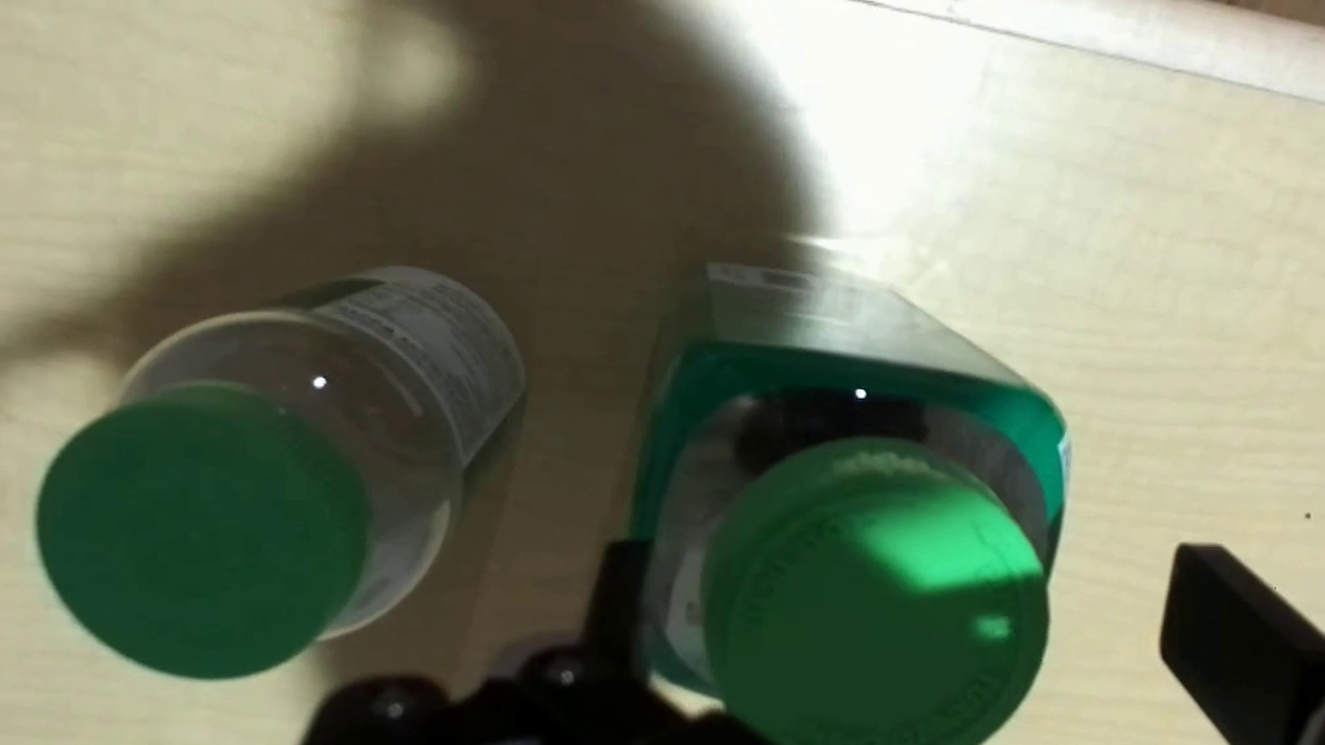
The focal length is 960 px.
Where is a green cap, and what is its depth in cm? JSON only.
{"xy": [202, 503], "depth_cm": 18.2}
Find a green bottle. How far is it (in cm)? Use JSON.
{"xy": [816, 555], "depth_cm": 14.4}
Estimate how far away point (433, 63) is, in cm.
31.0
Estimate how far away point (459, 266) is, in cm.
32.9
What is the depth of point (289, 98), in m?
0.311
